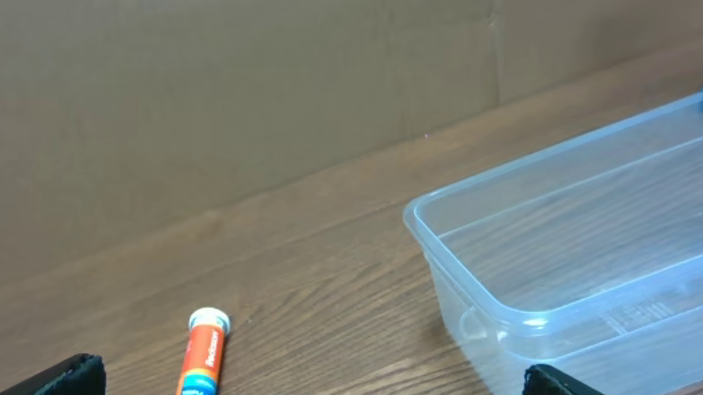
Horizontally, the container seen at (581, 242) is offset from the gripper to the right.
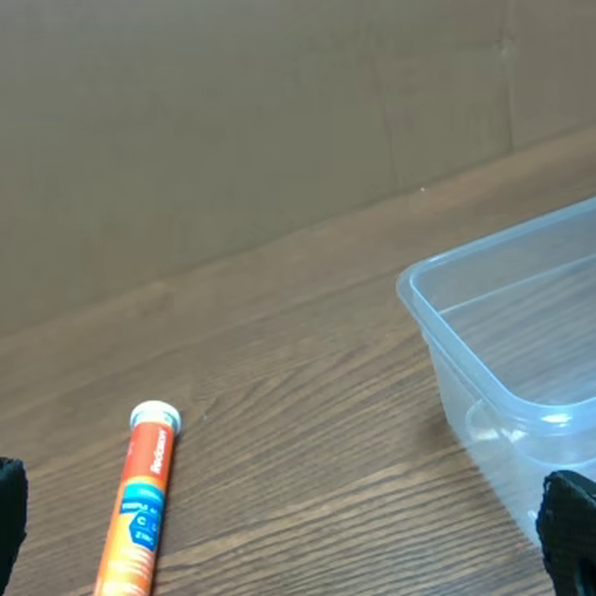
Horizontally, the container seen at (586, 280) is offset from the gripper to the right.
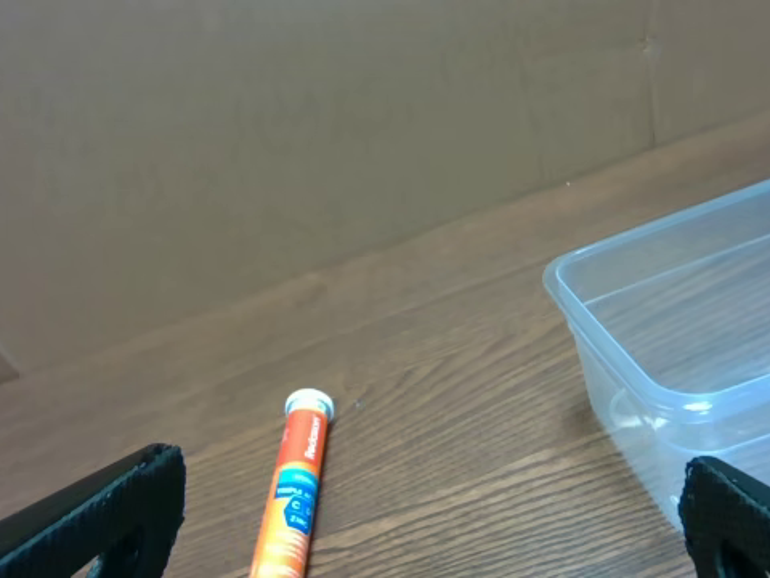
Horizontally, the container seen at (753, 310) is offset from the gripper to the right.
